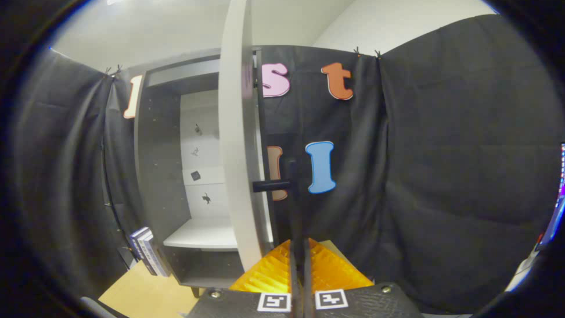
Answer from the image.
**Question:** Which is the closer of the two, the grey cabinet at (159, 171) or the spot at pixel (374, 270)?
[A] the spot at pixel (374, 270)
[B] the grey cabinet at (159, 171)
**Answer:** B

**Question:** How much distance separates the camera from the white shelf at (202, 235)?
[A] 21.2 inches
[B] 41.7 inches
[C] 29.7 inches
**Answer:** A

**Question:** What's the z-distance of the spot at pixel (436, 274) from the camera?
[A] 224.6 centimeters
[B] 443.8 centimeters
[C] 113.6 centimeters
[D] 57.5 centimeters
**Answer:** D

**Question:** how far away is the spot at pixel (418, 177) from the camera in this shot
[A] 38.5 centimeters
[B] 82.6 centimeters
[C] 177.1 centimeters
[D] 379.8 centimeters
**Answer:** B

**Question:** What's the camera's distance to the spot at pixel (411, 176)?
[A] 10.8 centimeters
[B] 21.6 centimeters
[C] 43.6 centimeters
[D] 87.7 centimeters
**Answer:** D

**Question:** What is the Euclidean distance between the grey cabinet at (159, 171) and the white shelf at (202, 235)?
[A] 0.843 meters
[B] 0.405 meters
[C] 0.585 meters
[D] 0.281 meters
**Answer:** D

